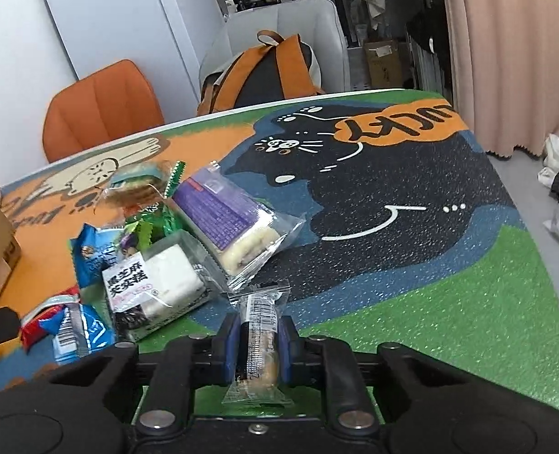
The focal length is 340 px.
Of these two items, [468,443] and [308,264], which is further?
[308,264]

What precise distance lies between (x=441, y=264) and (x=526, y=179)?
1567mm

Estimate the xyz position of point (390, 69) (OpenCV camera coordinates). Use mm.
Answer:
(922, -1294, 2479)

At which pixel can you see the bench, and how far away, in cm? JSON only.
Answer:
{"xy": [406, 304], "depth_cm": 16.6}

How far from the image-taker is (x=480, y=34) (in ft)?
3.61

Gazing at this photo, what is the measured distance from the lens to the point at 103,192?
0.897 feet

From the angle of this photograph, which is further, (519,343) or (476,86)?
(476,86)

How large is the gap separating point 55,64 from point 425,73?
1.69 meters

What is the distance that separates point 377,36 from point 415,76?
121.7 cm

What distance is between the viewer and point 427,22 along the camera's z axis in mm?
1307

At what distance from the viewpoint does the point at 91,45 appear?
102.2 centimetres

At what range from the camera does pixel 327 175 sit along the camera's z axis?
0.29 metres

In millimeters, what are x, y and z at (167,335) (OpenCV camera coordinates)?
(-65, 63, 184)

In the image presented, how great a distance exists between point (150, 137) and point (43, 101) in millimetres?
866

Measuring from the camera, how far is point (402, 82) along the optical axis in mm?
2533

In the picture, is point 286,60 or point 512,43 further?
point 512,43

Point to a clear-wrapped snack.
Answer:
(257, 341)

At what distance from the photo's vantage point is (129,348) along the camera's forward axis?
0.275 feet

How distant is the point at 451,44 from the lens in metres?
1.20
